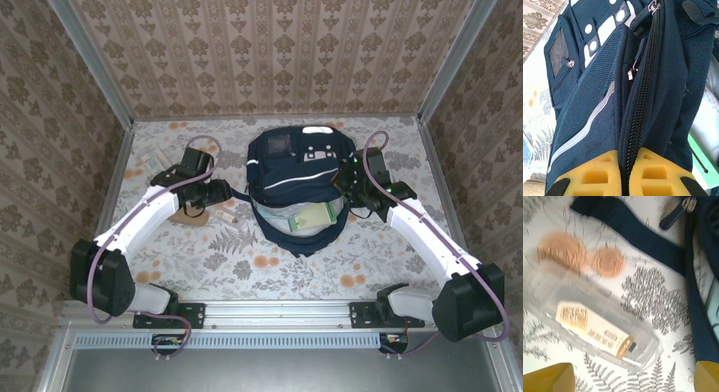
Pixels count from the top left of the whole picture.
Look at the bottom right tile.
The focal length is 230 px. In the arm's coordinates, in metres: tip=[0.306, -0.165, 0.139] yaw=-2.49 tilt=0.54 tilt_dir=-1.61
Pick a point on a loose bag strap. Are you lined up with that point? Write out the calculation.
Loose bag strap: at (628, 223)
Going straight down, the gripper lands at: (589, 324)
Offset right in the picture ≈ 0.040 m
Offset up in the picture ≈ 0.088 m
Picture right, in the arm's axes = (cos(yaw), sin(yaw)) = (cos(-2.49), sin(-2.49)) = (-0.795, -0.606)
Picture up, in the arm's axes = (-sin(yaw), cos(yaw)) = (0.606, -0.795)
Move = offset right × picture right + offset up × picture up = 0.040 × (-0.795, -0.606) + 0.088 × (0.606, -0.795) = (0.022, -0.094) m
New position = tip + move = (0.306, -0.165) + (0.022, -0.094) = (0.328, -0.259) m
Length of the move = √(0.022² + (-0.094)²) = 0.097 m
Lined up (within 0.02 m)? 0.097 ≥ 0.02, so no
